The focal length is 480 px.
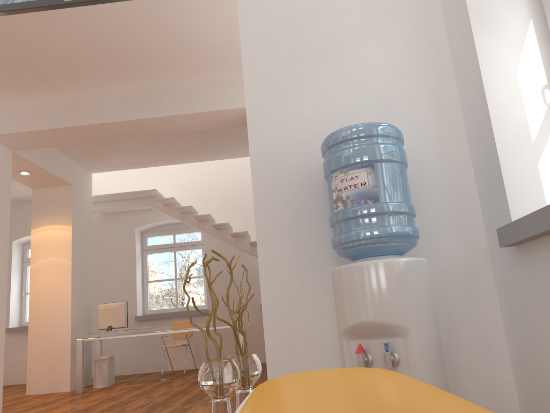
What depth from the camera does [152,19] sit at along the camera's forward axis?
4232mm

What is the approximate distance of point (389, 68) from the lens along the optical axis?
255 cm

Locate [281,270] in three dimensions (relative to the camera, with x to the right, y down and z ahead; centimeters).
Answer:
(3, 31, 234)

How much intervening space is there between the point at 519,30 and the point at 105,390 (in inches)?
246

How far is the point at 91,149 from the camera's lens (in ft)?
23.1

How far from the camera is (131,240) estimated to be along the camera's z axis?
9037 mm

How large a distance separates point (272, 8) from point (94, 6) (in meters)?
2.08

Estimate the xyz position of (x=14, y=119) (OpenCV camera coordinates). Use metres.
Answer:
(-2.93, -0.98, 5.36)

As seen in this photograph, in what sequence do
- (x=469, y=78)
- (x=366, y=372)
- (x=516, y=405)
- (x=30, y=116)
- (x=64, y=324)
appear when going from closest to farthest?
(x=366, y=372), (x=516, y=405), (x=469, y=78), (x=30, y=116), (x=64, y=324)

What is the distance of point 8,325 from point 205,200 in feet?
14.1

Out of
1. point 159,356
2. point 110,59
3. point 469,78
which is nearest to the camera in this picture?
point 469,78

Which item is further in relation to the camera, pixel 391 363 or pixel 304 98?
pixel 304 98

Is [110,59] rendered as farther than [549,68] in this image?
Yes

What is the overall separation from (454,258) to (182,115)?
12.3ft

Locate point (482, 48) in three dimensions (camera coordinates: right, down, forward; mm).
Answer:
(965, -733, 2213)

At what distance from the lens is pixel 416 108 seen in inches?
98.0

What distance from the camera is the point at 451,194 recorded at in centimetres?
238

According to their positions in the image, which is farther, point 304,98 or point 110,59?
point 110,59

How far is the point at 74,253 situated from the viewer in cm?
717

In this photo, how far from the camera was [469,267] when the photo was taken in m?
2.29

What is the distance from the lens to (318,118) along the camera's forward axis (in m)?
2.51

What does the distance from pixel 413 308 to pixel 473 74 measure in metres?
1.19

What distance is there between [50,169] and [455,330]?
609cm
